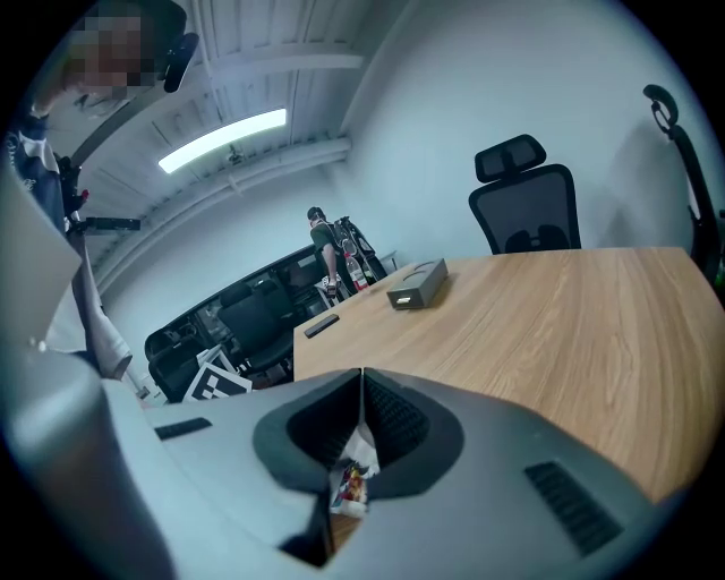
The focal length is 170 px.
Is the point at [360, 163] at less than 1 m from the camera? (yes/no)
no
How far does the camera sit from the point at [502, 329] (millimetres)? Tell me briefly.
The depth of the point at [502, 329] is 256 mm.
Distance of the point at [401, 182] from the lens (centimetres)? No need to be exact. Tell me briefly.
The z-distance from the camera to the point at [401, 182] is 172 cm.
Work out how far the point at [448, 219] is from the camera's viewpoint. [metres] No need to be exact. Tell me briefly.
The camera is separated from the point at [448, 219] by 1.46 m.
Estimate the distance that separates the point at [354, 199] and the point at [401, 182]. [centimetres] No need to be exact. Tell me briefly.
The point at [401, 182] lies at a distance from the point at [354, 199] of about 109 cm.
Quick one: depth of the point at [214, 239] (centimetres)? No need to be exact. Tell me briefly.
In this image, the depth of the point at [214, 239] is roughly 211 cm.
